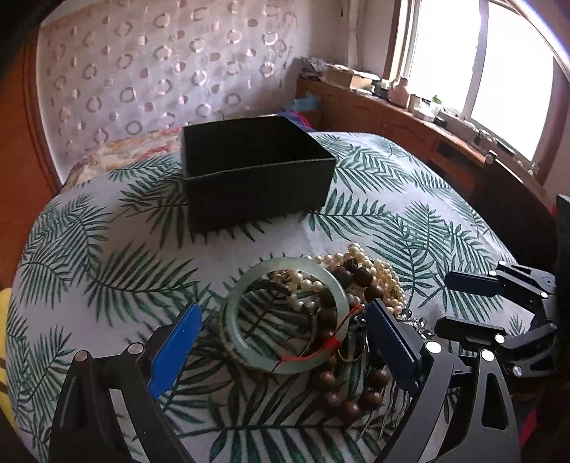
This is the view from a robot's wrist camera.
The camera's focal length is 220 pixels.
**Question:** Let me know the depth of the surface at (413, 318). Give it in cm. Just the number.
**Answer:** 14.3

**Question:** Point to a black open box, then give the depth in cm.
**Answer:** (249, 171), 15.1 centimeters

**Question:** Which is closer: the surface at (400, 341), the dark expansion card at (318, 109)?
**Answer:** Not in this picture.

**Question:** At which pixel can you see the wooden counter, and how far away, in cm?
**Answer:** (410, 125), 103.1 centimeters

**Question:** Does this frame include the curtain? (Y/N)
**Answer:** Y.

